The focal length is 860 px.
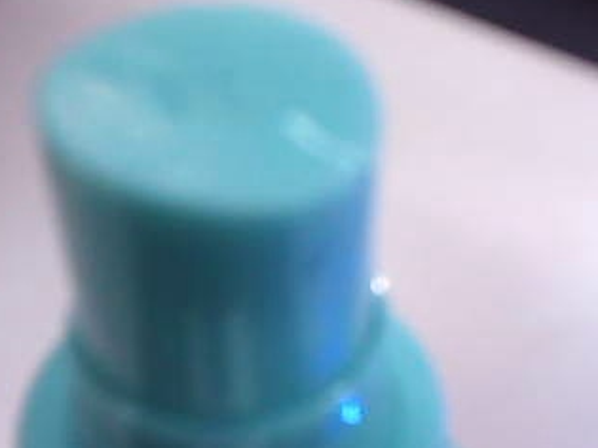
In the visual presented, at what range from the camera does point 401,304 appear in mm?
245

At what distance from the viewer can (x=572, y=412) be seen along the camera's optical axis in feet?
0.763

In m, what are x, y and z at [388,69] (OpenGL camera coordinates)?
(0.032, 0.056, -0.312)

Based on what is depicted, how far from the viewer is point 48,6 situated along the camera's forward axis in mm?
298

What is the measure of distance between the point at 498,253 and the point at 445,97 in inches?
2.75

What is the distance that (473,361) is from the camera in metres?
0.238

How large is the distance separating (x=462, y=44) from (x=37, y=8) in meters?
0.153

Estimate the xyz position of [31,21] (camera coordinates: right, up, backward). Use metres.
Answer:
(-0.087, 0.066, -0.292)

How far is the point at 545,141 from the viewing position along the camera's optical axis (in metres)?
0.302

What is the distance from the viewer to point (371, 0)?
13.19 inches

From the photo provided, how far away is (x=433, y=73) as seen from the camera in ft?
1.034

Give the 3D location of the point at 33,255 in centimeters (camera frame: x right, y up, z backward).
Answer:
(-7.0, -0.8, -23.5)

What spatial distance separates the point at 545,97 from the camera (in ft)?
1.044

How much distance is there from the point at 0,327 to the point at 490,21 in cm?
21.9

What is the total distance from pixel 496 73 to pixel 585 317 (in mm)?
110

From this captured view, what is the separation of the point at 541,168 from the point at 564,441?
0.339 feet

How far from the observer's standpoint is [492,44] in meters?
0.333
